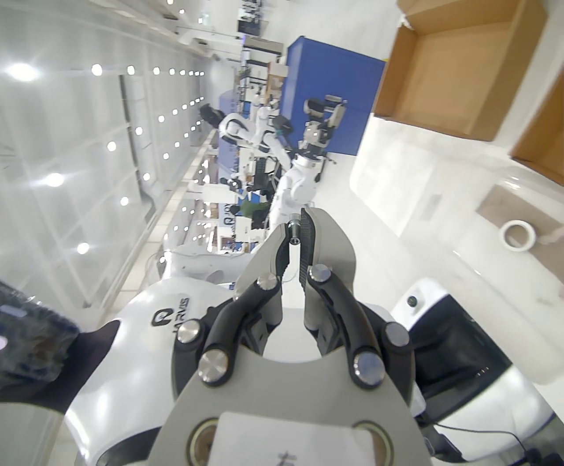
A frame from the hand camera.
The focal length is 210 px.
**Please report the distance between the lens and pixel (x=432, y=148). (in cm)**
48.2 centimeters.

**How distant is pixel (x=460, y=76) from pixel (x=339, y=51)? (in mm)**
1132 millimeters.

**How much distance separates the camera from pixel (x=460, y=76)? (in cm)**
41.8 centimeters.

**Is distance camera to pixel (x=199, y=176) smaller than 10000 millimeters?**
Yes.

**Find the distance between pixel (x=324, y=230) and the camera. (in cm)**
10.9 centimeters.

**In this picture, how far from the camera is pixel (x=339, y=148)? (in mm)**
1592 millimeters.

